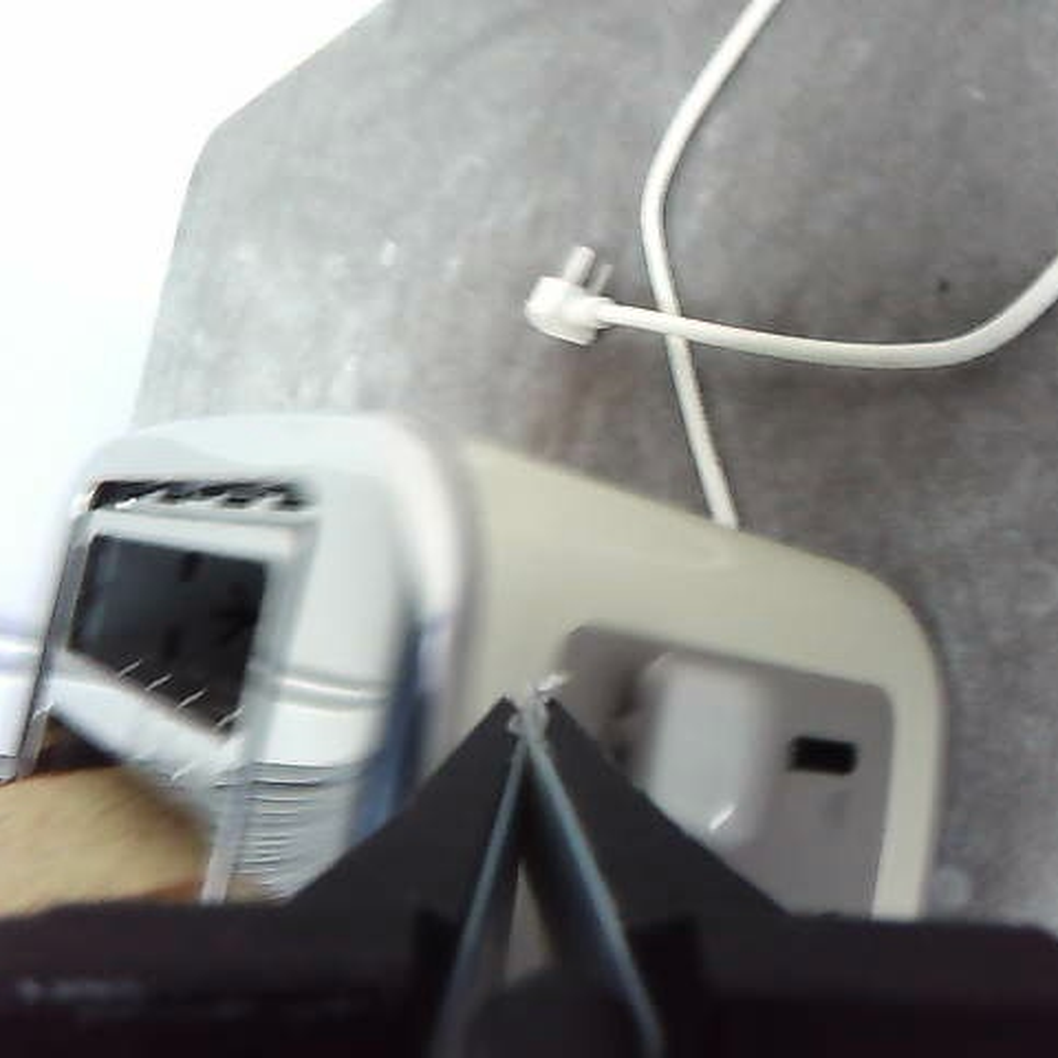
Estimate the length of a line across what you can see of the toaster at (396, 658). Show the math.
Real span ≈ 26.6 cm
Edges: (43, 651), (935, 671)
Span in the image = √((935 - 43)² + (671 - 651)²) = 892 px
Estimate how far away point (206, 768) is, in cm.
21.1
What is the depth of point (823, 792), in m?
0.221
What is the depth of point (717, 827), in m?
0.192
